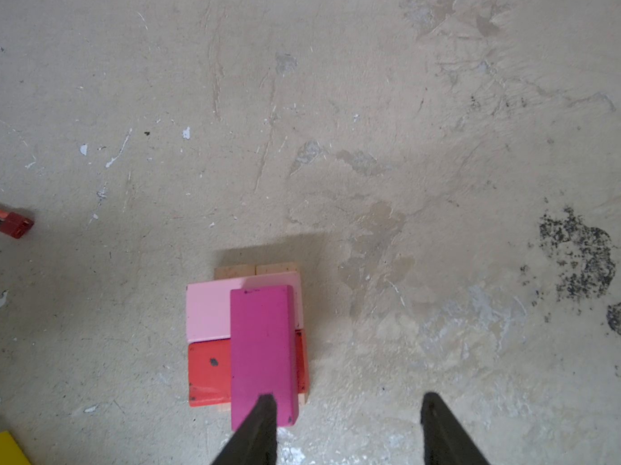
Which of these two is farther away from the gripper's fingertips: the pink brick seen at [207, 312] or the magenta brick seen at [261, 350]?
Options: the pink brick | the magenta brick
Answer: the pink brick
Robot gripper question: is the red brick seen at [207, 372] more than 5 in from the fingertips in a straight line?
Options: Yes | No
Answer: No
